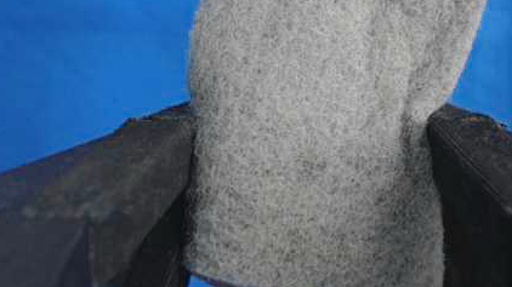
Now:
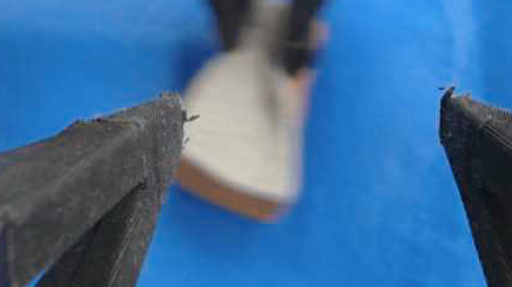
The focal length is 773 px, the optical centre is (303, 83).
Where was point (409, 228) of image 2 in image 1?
out of view
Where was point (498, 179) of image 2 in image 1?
on the gripper
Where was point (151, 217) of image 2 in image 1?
on the gripper
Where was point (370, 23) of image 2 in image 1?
hidden
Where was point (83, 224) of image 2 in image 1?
on the gripper
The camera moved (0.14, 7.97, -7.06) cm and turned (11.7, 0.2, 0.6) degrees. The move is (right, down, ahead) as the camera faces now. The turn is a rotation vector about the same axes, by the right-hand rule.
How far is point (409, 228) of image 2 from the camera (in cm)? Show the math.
Same point in image 1: out of view, so can't triangulate
Depth by eye ≈ 35.3 cm
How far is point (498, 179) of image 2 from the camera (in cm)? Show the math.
Same point in image 1: it moves with the camera, so can't triangulate
Depth by eye ≈ 12.9 cm
